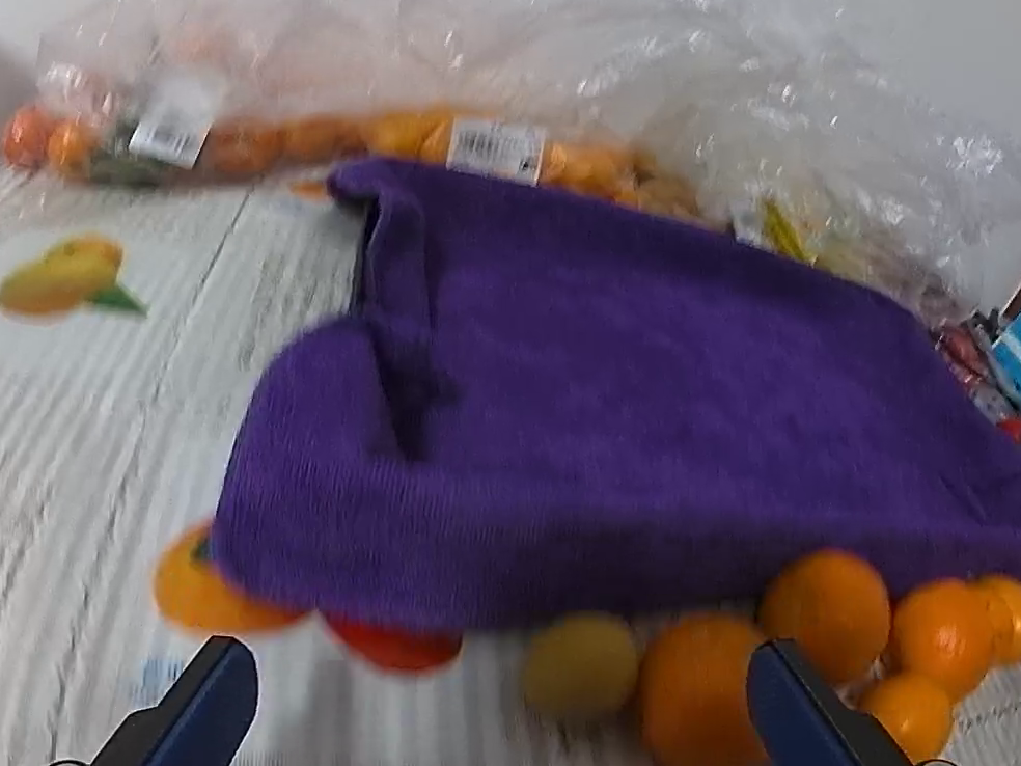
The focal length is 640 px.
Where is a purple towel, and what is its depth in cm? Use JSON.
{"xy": [557, 405], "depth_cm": 22.9}
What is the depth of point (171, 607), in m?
0.141
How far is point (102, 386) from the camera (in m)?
0.180
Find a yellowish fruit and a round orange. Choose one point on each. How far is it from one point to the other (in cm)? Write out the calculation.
Yellowish fruit: pixel (580, 666), depth ~ 14.1 cm
Round orange: pixel (828, 601), depth ~ 15.8 cm
Offset across the image ~ 7.3 cm
Depth offset = 15.8 - 14.1 = 1.7 cm
Total distance = sqrt(offset across the image**2 + depth offset**2) = sqrt(7.3**2 + 1.7**2) = 7.5 cm
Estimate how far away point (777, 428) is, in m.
0.261
